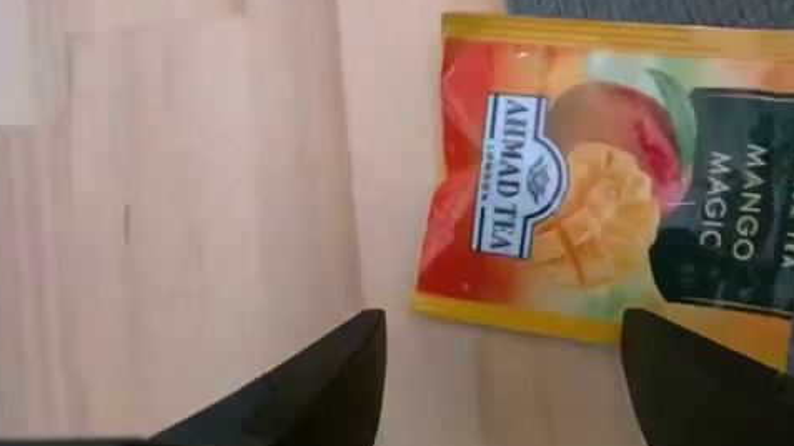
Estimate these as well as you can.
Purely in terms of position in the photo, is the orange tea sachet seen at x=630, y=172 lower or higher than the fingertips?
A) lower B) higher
B
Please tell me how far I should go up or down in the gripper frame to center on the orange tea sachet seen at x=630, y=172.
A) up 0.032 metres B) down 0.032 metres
A
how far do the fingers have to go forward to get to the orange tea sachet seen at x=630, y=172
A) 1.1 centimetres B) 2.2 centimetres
A
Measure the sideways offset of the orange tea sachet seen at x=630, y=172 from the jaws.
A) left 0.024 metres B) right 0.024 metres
B
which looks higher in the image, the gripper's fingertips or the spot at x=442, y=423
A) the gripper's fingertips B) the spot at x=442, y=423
A
